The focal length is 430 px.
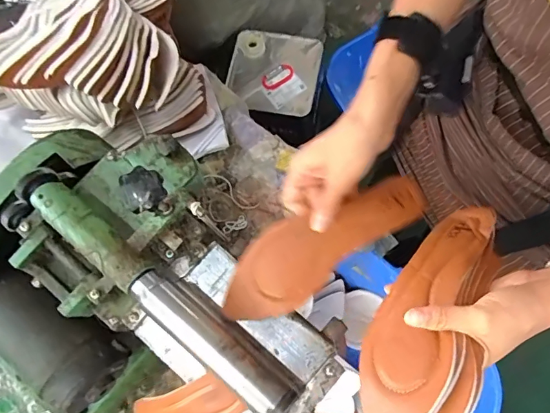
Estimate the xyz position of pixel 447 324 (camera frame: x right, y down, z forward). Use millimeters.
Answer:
(131, 89, 302)

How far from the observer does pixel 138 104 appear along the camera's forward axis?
593 millimetres

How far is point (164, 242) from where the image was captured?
0.438 metres

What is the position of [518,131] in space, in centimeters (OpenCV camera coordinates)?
(22.6, -6.9, 38.0)

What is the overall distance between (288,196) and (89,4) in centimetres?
40.0

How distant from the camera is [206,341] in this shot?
37.4 cm

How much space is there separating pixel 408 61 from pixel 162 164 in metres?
0.269

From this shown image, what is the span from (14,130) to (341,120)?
0.565m

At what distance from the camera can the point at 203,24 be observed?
1114 millimetres

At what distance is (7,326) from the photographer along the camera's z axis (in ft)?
1.546

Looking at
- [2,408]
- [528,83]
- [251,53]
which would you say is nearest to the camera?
[528,83]

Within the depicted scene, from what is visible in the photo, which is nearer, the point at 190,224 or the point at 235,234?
the point at 190,224

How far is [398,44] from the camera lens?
358mm

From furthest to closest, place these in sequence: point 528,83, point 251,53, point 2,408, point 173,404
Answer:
1. point 251,53
2. point 2,408
3. point 173,404
4. point 528,83

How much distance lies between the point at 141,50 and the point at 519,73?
46.1cm

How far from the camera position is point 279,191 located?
2.223 feet

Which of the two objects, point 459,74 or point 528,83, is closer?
point 528,83

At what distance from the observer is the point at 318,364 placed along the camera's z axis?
0.401 m

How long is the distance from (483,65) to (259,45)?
86.9 centimetres

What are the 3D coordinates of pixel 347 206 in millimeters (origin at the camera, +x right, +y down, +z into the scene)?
(72, 1, 409)

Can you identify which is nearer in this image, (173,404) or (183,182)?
(173,404)

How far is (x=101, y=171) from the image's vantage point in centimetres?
48.4

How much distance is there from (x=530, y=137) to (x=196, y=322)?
0.347 m
